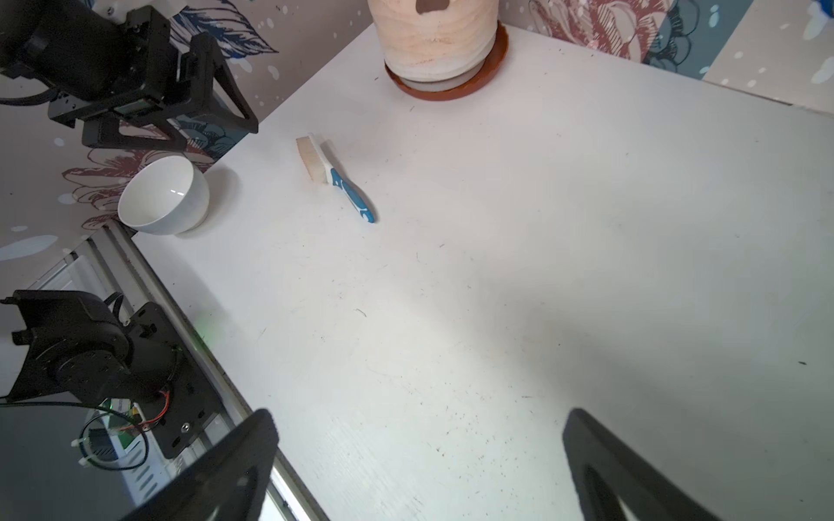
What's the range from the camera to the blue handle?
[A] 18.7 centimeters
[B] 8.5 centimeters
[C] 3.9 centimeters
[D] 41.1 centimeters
[D]

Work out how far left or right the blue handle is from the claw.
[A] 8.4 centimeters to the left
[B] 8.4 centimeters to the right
[A]

